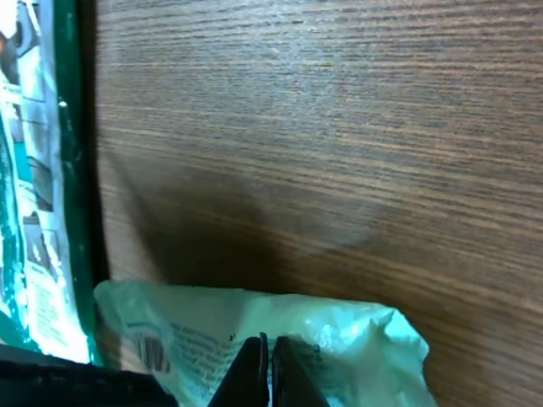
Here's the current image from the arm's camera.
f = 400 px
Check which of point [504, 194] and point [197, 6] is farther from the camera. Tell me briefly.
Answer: Point [197, 6] lies farther out.
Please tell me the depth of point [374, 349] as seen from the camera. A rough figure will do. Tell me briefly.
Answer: Depth: 94 mm.
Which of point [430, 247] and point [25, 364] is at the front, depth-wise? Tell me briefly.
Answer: It's point [430, 247].
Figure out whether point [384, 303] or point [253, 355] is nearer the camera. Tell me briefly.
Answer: Point [253, 355] is in front.
